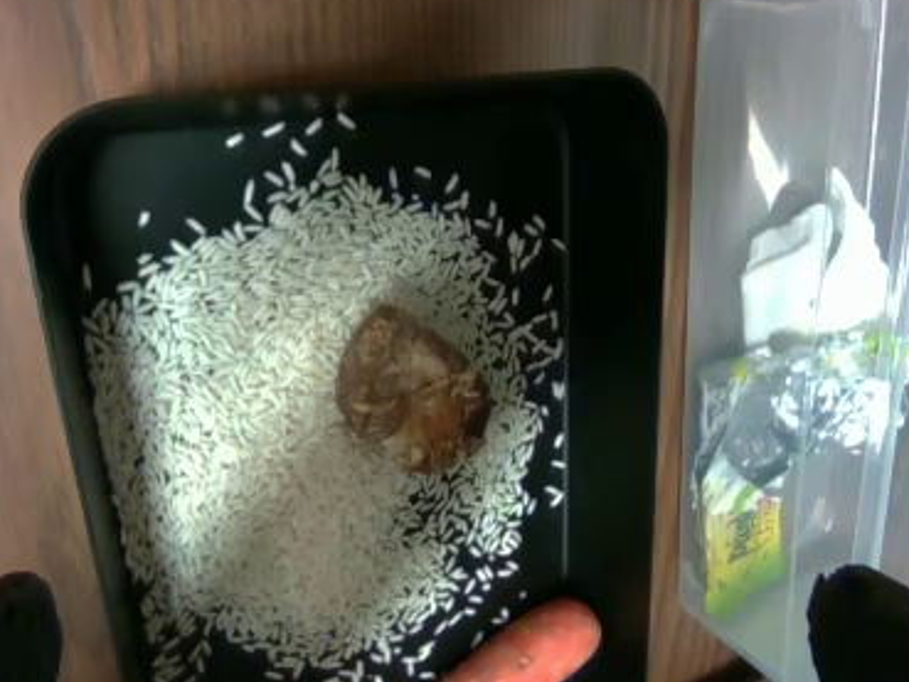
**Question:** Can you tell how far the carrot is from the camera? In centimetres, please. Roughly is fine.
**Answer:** 32

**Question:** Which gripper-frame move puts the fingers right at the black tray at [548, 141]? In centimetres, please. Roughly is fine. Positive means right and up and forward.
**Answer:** 4, 1, 21

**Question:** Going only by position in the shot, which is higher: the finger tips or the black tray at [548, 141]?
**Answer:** the black tray at [548, 141]

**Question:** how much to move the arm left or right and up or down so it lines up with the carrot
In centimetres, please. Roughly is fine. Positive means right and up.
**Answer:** 4, -18

